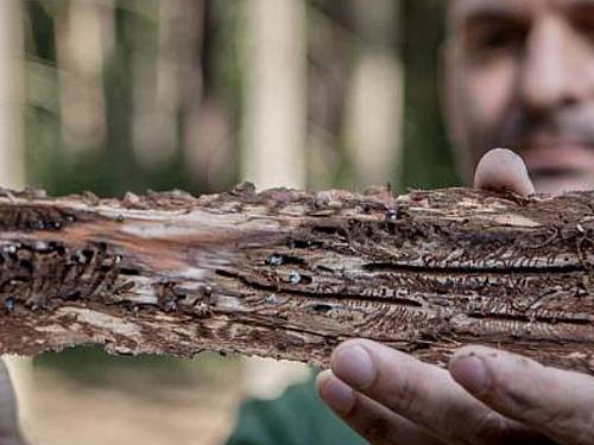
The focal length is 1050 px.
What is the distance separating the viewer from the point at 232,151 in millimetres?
14489

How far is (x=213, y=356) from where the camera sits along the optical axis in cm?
1324

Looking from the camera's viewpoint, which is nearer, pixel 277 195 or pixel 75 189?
pixel 277 195

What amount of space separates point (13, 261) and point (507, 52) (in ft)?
4.49

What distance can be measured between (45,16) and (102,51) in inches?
61.2

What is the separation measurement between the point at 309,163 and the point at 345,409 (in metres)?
8.53

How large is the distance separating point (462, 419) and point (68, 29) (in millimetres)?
17491

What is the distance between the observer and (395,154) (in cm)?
1134

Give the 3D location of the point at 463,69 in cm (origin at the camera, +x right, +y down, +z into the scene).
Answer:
(40, -37, 253)

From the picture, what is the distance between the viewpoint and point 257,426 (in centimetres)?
261

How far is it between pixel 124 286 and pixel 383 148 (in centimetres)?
934

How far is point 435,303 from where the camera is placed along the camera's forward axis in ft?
4.64

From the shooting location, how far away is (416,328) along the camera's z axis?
4.65 ft

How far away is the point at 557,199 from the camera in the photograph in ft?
4.63

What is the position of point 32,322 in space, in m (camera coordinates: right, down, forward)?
(-0.36, 0.14, 1.43)

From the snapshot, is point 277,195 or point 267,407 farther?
point 267,407

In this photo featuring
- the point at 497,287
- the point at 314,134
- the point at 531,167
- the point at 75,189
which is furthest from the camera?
the point at 75,189

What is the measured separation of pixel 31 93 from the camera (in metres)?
13.3

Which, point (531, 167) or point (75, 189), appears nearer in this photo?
point (531, 167)

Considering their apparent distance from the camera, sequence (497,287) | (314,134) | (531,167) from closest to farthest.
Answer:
(497,287) → (531,167) → (314,134)

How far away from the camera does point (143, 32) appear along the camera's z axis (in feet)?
63.4

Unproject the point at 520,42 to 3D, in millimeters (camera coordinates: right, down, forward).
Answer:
(509, -410, 2383)

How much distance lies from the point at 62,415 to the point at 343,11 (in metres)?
6.16
